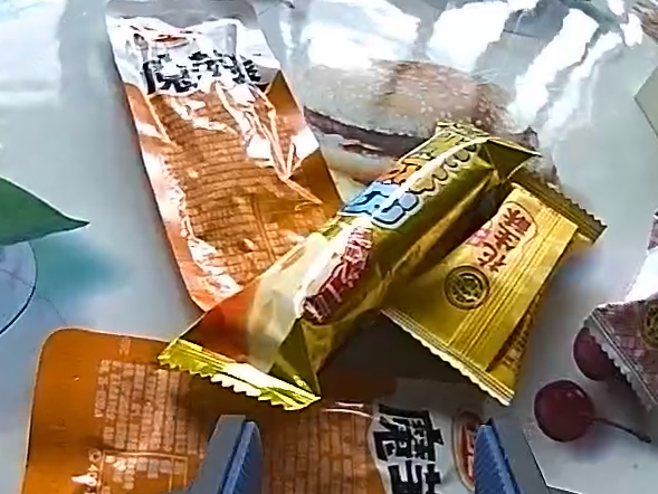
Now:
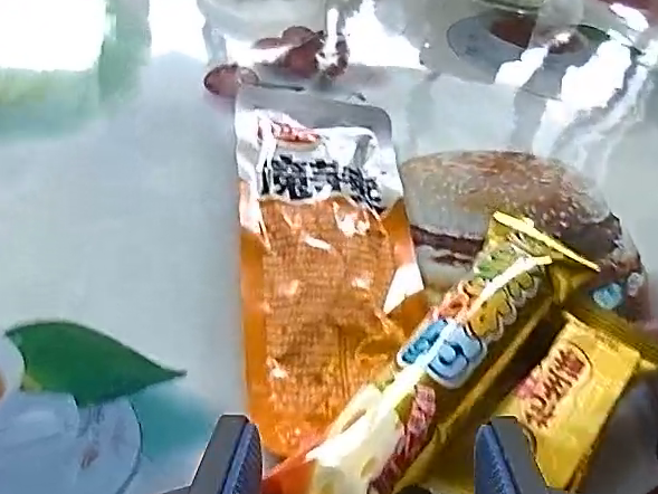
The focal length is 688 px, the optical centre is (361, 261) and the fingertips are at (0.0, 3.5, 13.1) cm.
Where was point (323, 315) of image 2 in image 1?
[232, 188]
